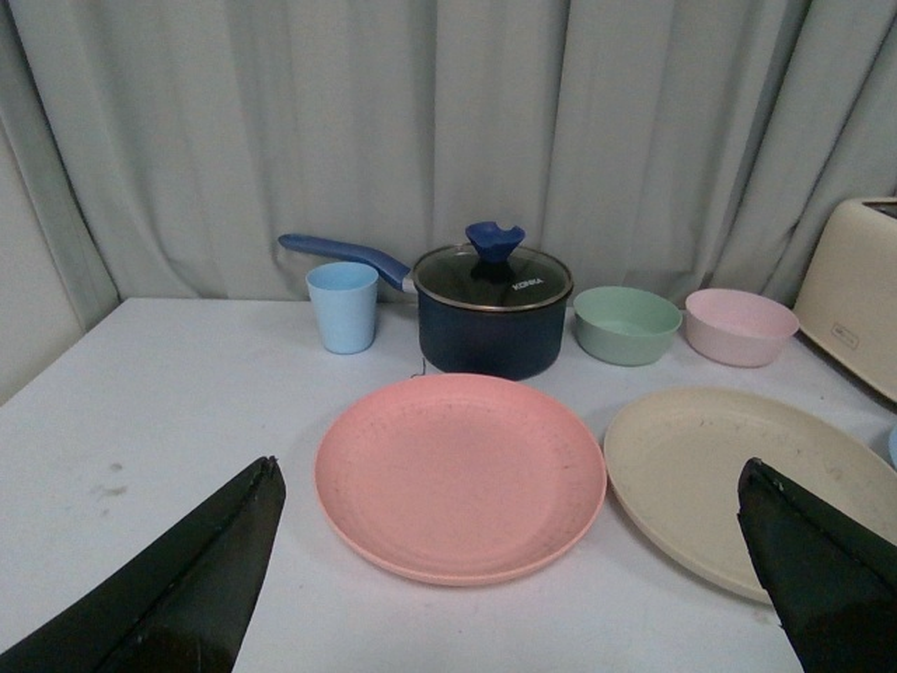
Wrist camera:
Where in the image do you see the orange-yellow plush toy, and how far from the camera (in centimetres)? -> not in frame
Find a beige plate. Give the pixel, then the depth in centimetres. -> (701, 477), 45.5 cm
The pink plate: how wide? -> 22.0 cm
